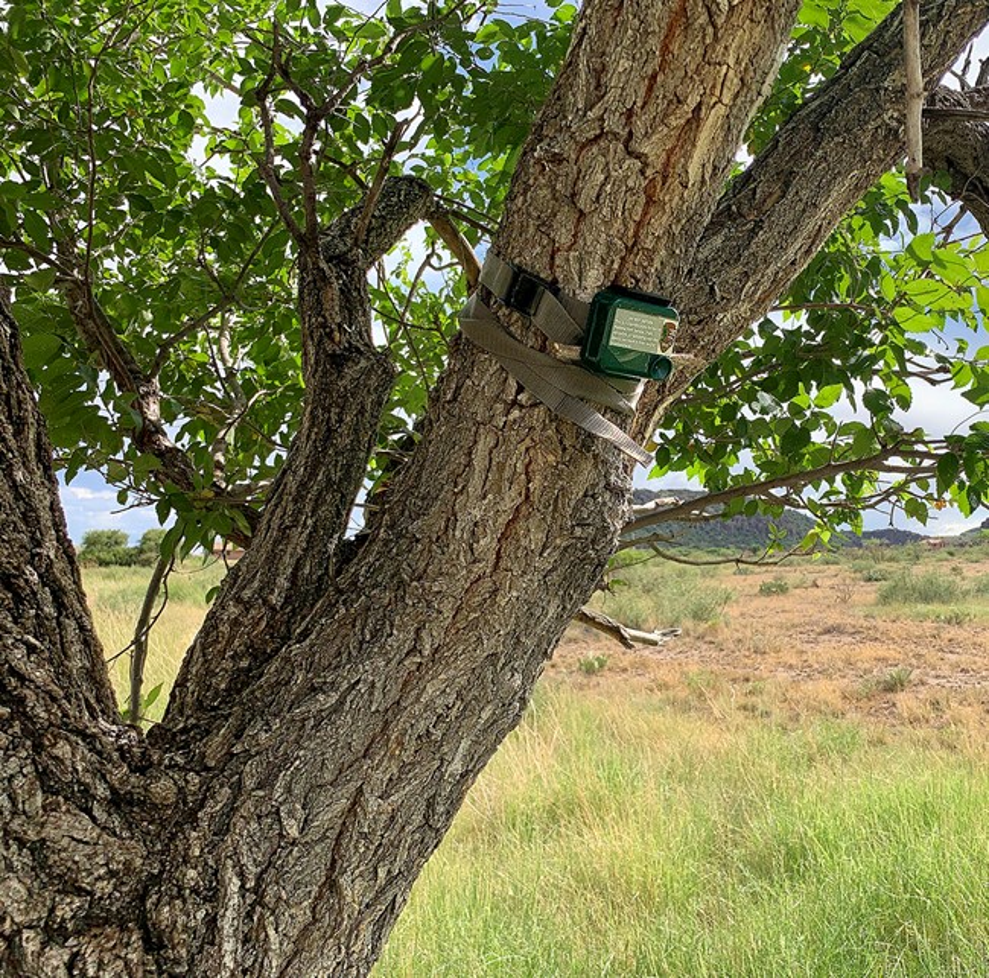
nearer the camera, the tree branch at pixel (311,460) or the beige strap - the beige strap
lens-to-green device box distance - 1.4 meters
the spot at pixel (511,364) z distance from camera - 1.4 meters
depth at the spot at pixel (539,320) - 1.4 meters
the spot at pixel (438,458) distance from lens - 1.4 meters
the tree branch at pixel (311,460) distance from the green device box at pixel (629,335) - 0.4 meters
the spot at pixel (539,320) to the spot at pixel (438,458) straight line - 0.2 meters
